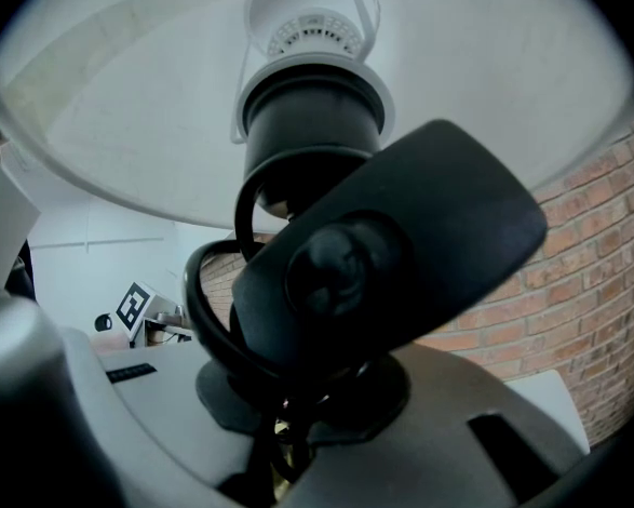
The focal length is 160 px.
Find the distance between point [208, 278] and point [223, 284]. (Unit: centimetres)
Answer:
42.9 cm
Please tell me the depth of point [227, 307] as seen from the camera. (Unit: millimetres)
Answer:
1252 mm
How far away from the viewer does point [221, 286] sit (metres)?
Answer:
1.255 m
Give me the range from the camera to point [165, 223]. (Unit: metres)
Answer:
2.099 m
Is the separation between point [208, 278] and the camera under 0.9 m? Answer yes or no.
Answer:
No
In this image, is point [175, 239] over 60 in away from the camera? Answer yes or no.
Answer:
Yes
